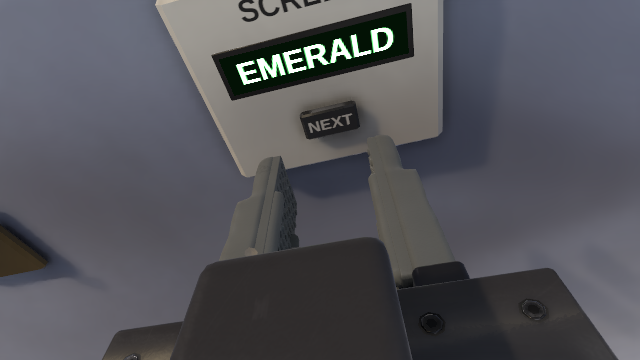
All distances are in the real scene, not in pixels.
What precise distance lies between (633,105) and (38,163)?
423 millimetres

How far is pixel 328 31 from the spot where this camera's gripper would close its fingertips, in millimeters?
76

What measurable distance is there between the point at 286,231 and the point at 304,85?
3.84 inches

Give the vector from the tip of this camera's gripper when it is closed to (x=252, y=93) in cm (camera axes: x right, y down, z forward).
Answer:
(-4.3, -4.6, 4.3)

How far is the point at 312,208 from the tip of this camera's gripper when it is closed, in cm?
14.2

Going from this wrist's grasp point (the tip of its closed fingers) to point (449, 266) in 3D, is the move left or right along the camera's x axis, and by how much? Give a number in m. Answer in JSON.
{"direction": "right", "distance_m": 0.027}

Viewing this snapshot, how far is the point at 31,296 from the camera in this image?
360 millimetres

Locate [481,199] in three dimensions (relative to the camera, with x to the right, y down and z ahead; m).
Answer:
(0.139, 0.017, 0.302)

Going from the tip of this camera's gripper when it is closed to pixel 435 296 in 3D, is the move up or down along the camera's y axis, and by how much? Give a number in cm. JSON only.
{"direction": "down", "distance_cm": 2.6}

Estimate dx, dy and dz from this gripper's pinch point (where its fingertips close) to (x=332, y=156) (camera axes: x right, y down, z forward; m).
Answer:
(0.004, -0.012, 0.077)

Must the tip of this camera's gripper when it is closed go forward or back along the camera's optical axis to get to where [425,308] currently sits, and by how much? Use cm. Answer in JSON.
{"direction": "back", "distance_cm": 9.1}

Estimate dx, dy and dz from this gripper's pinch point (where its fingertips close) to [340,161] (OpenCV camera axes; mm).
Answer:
(11, -11, 106)

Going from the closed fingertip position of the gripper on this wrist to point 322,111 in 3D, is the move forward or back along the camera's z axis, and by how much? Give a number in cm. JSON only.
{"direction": "forward", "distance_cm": 4.7}

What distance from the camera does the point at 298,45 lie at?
18.4 cm

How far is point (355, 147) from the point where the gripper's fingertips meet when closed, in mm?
78

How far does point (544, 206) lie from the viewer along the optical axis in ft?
1.025

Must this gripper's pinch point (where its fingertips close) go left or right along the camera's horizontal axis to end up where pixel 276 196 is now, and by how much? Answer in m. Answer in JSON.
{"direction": "left", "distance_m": 0.020}

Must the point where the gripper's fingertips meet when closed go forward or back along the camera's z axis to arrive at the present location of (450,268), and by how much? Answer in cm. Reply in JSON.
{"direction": "back", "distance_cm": 7.5}

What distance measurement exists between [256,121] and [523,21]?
16.7 cm

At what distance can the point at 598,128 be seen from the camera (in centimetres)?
25.8
